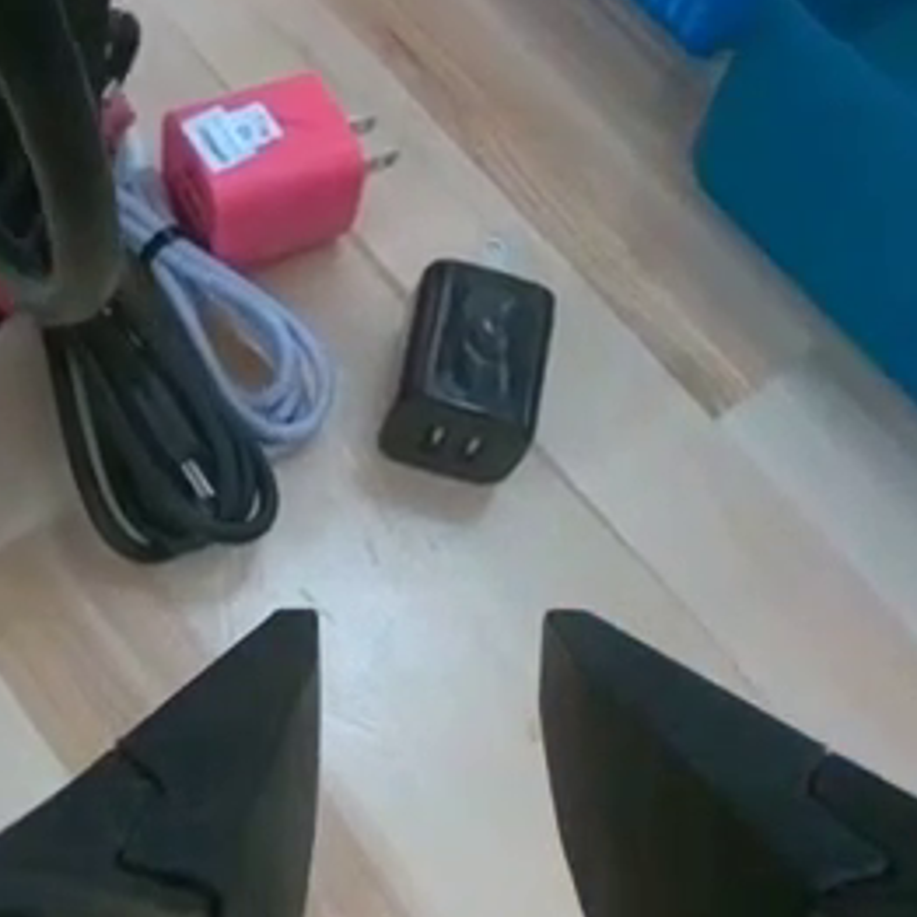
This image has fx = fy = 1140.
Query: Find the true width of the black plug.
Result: approximately 1.2 inches
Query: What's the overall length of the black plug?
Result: approximately 1.9 inches
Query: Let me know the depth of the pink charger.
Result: approximately 10.2 inches
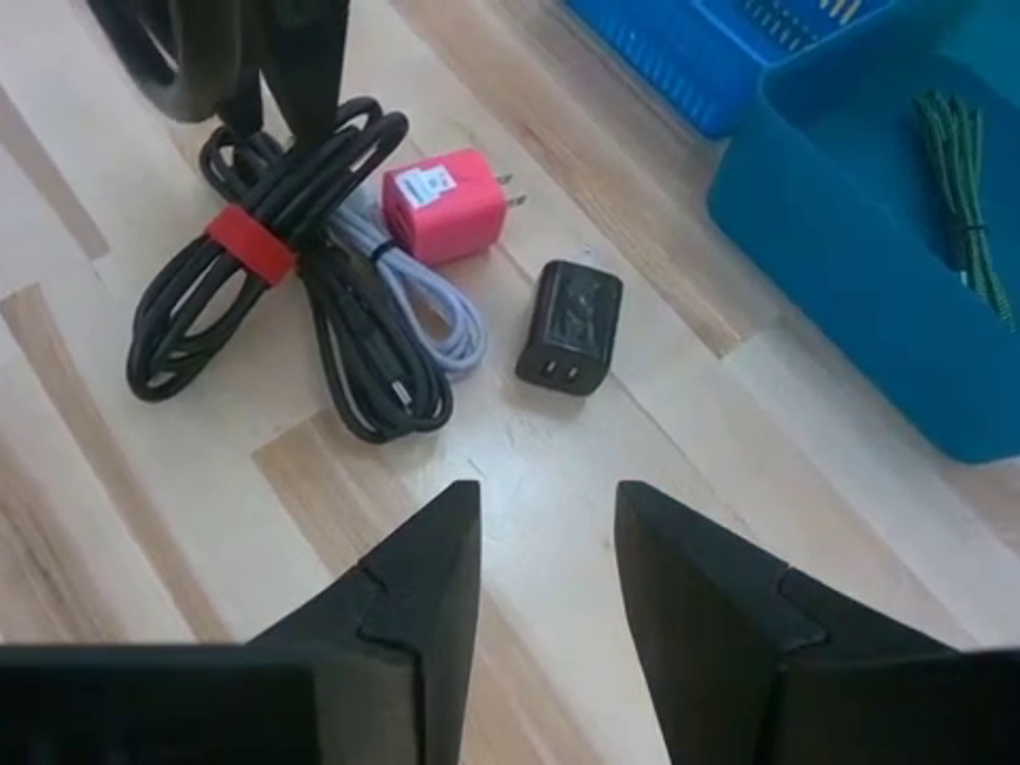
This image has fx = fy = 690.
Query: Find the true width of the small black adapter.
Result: approximately 1.2 inches
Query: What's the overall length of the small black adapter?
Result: approximately 1.9 inches
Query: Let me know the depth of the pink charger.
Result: approximately 10.2 inches
